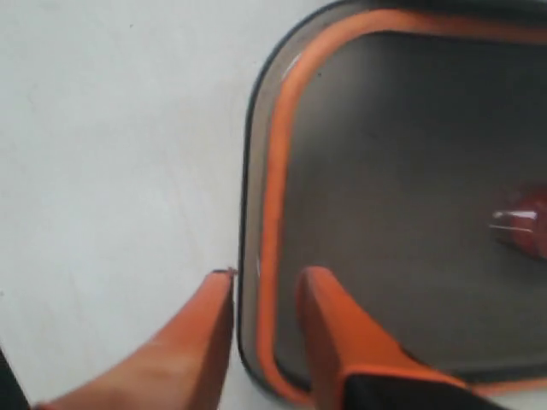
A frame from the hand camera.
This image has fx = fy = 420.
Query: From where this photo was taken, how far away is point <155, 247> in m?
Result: Around 0.185 m
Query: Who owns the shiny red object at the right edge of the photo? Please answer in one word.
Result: Unknown
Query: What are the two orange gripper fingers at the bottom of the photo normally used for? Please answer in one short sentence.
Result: They are normally used for grasping and holding objects.
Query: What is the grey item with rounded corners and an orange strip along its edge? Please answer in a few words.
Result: A shallow tray or lid.
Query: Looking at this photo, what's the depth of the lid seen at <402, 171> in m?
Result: Around 0.183 m
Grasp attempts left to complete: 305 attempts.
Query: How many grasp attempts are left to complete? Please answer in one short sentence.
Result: There are 305 grasp attempts left to complete.
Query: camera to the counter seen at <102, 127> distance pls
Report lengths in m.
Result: Around 0.174 m
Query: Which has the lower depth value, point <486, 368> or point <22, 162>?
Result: Point <22, 162>
